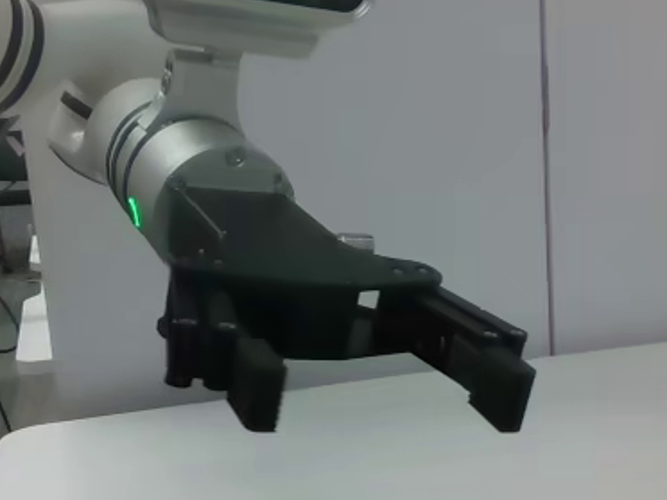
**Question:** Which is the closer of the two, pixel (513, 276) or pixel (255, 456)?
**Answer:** Pixel (255, 456), by the look of it.

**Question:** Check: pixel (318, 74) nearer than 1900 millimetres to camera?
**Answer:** yes

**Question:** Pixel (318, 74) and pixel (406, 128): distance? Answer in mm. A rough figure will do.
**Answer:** Looks like 80 millimetres.

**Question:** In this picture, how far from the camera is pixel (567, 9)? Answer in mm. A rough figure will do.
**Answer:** 853 millimetres.

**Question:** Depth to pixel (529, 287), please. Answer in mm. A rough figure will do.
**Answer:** Looks like 888 millimetres.

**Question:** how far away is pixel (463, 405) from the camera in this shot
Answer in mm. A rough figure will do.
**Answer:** 766 millimetres.

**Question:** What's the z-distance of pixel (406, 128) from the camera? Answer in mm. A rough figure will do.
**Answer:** I'd say 848 millimetres.

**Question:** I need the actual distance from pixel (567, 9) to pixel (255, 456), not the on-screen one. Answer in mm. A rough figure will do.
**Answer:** I get 419 millimetres.

